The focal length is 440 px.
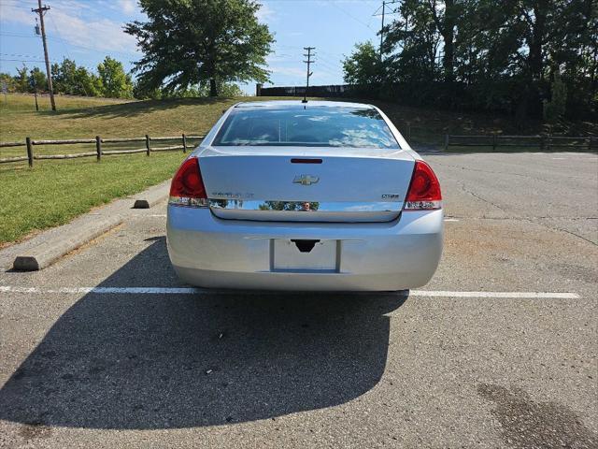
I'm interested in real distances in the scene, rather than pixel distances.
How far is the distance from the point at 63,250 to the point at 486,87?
3220 cm

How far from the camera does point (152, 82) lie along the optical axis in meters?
43.0

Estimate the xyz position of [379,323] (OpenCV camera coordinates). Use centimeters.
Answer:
(59, 73, 322)

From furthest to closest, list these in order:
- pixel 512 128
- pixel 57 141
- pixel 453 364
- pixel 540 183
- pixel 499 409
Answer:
pixel 512 128, pixel 57 141, pixel 540 183, pixel 453 364, pixel 499 409

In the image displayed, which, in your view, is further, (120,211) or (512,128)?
(512,128)

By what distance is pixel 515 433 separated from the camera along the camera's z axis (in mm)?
2061

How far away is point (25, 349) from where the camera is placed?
9.00 ft

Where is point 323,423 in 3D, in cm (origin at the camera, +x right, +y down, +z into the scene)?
(12, 96, 212)

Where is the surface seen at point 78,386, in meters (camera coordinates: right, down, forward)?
(-1.20, 0.88, 2.38)

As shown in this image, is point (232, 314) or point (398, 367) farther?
point (232, 314)

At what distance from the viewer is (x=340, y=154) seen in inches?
109

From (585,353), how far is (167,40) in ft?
151

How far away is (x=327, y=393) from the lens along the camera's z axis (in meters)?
2.36

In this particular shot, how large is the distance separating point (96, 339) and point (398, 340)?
201 centimetres

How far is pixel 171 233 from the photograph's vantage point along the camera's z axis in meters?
2.76

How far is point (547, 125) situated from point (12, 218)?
33.9 metres

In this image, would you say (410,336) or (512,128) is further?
(512,128)

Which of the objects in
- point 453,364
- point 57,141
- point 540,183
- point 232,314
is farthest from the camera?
point 57,141

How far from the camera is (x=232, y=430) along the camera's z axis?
2061mm

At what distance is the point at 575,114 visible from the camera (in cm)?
3294

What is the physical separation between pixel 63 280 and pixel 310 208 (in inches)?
102

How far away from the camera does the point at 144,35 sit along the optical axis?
4294 centimetres

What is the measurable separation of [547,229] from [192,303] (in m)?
4.94
